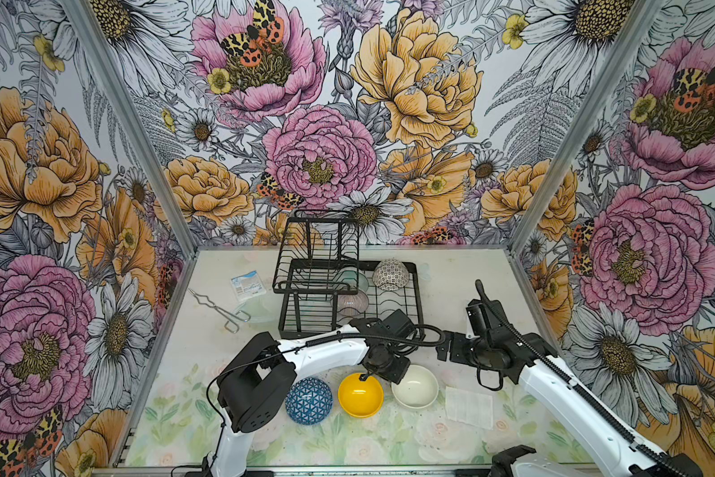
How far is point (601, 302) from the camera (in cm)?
88.1
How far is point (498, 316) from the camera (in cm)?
56.9
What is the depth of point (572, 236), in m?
0.987
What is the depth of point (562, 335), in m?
1.031
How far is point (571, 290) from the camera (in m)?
0.989
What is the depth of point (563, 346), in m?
1.028
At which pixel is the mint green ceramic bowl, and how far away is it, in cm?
(352, 278), 81.8 cm
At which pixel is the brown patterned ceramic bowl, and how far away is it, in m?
(389, 274), 1.120 m
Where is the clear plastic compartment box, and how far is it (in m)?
(469, 408), 0.872 m
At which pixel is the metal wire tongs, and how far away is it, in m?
(232, 319), 1.048 m
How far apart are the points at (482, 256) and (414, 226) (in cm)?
27.0
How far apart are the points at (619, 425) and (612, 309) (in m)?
0.522
